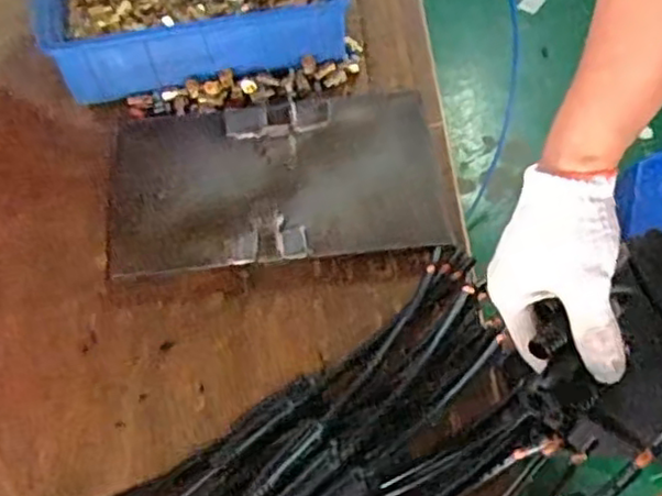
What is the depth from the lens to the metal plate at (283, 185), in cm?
68.7
